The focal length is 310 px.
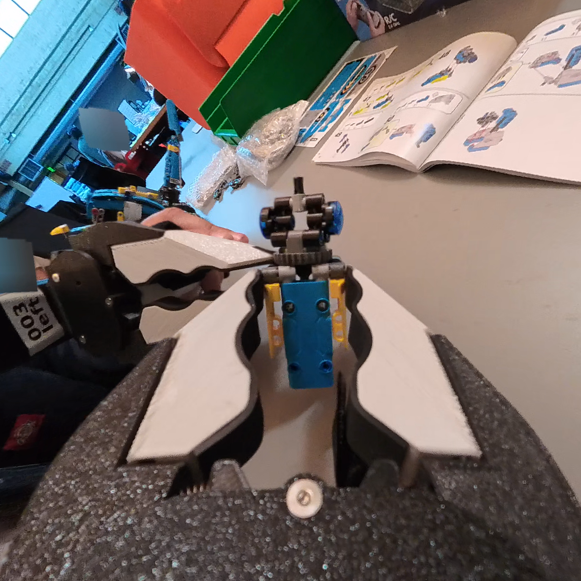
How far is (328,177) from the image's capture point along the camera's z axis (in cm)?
35.2

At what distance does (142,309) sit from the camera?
197 mm

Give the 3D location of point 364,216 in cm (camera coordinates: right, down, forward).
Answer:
(6.6, -6.5, 27.0)

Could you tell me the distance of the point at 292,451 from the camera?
192 millimetres

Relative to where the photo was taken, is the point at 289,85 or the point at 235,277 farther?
the point at 289,85

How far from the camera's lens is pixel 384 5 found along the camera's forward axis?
422 millimetres

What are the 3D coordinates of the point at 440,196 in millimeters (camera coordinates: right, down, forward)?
(110, -68, 220)

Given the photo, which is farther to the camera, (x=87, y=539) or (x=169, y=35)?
(x=169, y=35)

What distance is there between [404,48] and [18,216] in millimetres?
1412

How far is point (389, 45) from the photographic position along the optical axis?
42.8cm

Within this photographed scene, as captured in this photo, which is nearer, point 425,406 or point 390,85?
point 425,406

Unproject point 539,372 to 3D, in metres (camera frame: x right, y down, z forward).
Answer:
(0.110, 0.036, 0.126)

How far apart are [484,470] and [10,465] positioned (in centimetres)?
43.6

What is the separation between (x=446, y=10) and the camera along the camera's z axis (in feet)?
1.197

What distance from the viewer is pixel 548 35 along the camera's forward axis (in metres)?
0.208

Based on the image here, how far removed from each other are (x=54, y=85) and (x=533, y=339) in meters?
7.136

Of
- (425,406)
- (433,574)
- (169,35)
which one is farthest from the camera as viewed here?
(169,35)

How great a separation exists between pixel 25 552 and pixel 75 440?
0.019 m

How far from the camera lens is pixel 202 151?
39.64 inches

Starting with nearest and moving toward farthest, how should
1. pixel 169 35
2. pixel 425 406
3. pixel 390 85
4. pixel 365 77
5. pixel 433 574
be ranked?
pixel 433 574, pixel 425 406, pixel 390 85, pixel 365 77, pixel 169 35

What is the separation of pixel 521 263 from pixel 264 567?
6.99 inches

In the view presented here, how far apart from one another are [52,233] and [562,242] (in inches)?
22.51

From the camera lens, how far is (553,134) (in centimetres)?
17.5
